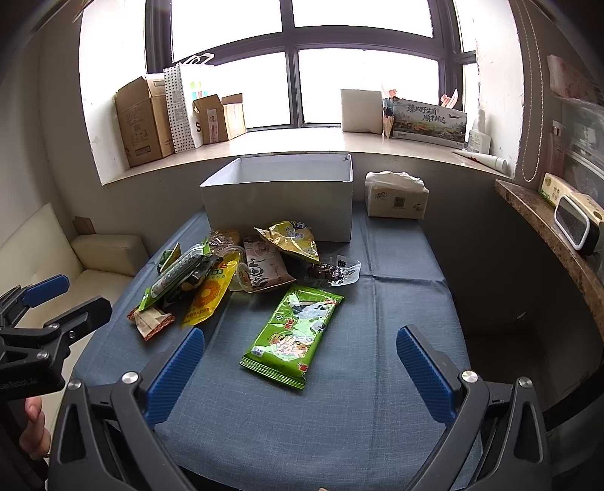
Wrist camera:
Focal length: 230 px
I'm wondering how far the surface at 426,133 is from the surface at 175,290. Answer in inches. 35.2 inches
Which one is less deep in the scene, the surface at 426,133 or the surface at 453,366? the surface at 453,366
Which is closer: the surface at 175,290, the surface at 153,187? the surface at 175,290
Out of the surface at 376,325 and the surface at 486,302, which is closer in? the surface at 376,325
